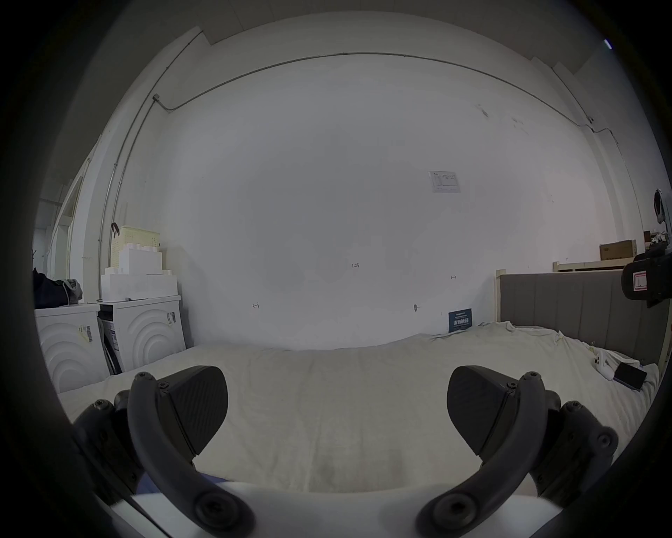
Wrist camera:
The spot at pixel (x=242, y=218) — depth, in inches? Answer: Somewhere near 48.1 in.
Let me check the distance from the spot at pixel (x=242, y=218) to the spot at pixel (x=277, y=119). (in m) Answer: About 0.865 m, straight-line.
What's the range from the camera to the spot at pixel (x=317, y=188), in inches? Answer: The depth is 46.9 in.
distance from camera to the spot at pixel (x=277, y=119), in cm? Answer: It's roughly 123.8 cm from the lens.
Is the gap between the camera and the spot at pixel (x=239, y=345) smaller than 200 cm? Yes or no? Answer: yes
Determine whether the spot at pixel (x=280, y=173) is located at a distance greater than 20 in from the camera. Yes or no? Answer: yes
